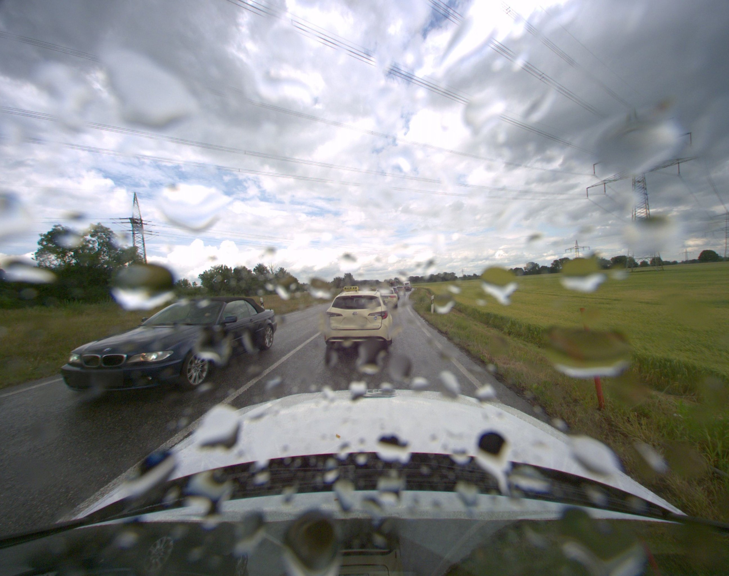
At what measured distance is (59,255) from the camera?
3750cm

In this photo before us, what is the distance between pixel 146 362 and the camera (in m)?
4.52

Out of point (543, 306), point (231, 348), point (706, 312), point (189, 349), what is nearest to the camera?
point (189, 349)

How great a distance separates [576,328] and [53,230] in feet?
197

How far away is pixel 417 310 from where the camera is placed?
16814mm

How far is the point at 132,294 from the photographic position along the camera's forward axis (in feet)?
167

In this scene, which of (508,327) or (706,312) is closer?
(508,327)

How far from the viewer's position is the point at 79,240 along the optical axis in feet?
126

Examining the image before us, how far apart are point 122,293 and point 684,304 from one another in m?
63.5

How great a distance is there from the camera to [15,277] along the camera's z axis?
37681 mm

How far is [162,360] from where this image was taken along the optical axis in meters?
4.49

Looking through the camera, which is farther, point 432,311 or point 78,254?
point 78,254

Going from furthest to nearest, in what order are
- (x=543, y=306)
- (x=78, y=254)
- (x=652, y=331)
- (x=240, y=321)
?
(x=78, y=254)
(x=543, y=306)
(x=652, y=331)
(x=240, y=321)

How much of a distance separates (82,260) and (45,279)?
6.74 metres

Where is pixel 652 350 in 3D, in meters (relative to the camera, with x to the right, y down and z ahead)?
(7.15, 1.60, 6.90)

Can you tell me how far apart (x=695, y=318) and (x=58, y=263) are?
70.4 metres

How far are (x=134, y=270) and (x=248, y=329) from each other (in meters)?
53.4

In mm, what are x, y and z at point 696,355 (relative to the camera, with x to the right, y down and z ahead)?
(7937, 1669, 6622)

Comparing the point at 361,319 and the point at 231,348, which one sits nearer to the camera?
the point at 231,348

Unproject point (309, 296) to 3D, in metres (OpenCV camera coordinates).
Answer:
(-8.59, 1.46, 38.75)

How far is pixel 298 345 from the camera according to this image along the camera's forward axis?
7.28 meters

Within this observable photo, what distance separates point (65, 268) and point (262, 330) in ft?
181

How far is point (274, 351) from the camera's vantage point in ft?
22.2
